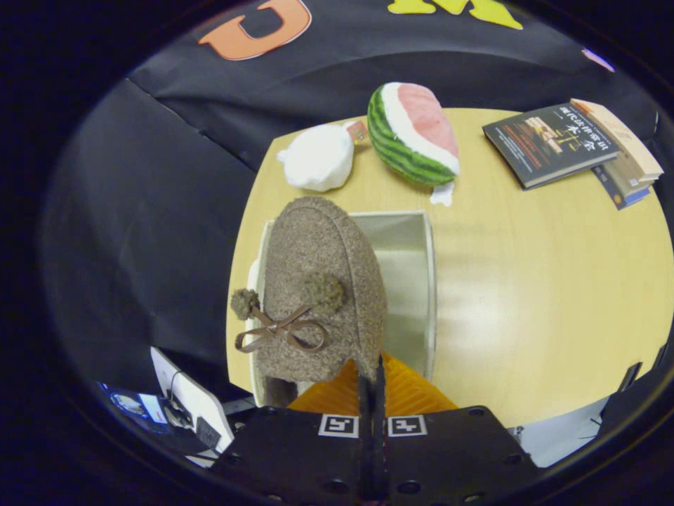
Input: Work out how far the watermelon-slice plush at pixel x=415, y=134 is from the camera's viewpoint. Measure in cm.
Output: around 28cm
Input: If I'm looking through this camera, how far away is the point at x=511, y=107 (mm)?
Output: around 372mm
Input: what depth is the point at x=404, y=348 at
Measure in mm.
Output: around 298mm
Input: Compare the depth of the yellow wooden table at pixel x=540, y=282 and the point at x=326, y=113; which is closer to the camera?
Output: the yellow wooden table at pixel x=540, y=282
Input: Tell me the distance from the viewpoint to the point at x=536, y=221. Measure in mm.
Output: around 271mm
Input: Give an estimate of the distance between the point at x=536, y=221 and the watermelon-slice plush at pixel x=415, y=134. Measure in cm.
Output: around 27cm
